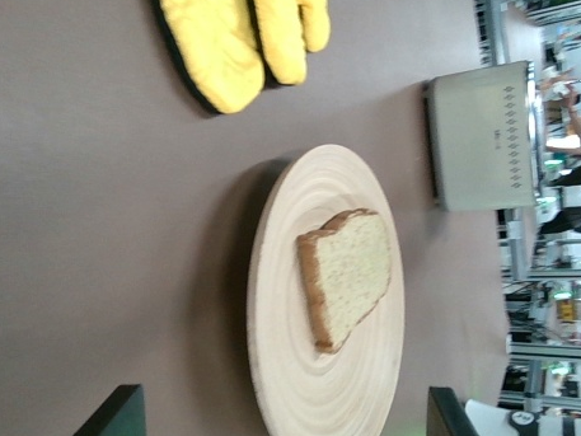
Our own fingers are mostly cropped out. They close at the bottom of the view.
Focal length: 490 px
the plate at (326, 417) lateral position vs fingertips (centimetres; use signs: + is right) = 1.8
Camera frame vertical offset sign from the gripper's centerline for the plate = down
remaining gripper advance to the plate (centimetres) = 27.5
